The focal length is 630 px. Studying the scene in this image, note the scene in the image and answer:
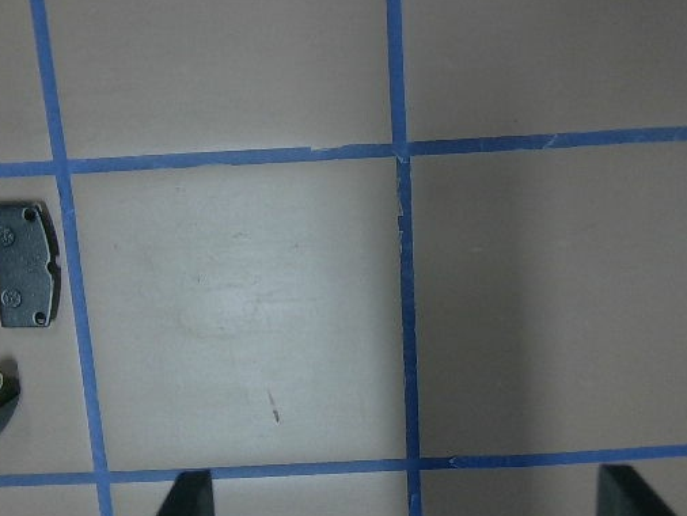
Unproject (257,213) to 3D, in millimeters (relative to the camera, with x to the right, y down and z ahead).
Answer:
(-61, -31, 450)

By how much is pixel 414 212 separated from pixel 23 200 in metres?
0.28

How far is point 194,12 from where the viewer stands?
0.42 metres

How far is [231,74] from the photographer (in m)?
0.43

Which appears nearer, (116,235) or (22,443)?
(116,235)

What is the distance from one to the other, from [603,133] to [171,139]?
0.30m

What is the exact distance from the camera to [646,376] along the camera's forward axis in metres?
0.47

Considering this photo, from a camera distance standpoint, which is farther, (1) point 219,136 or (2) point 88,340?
(2) point 88,340

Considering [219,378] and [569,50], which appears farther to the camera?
[219,378]

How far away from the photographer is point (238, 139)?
44.0cm

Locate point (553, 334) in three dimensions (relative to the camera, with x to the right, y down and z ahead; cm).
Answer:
(15.4, 5.6, 46.2)

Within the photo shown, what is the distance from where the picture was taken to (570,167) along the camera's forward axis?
1.440ft

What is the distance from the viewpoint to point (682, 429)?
473 mm

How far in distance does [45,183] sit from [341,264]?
21.7cm

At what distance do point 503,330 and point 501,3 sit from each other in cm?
22.8

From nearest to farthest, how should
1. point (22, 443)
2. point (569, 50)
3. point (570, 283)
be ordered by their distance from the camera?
point (569, 50) → point (570, 283) → point (22, 443)

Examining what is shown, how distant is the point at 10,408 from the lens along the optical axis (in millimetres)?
472

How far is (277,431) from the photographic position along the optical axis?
48.1cm

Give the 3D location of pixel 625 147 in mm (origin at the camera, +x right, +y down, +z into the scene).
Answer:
(196, -77, 435)

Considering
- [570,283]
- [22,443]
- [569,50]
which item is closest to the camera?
[569,50]

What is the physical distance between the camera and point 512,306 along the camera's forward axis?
45.8 cm

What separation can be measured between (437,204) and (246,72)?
0.16m

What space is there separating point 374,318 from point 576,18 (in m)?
0.25
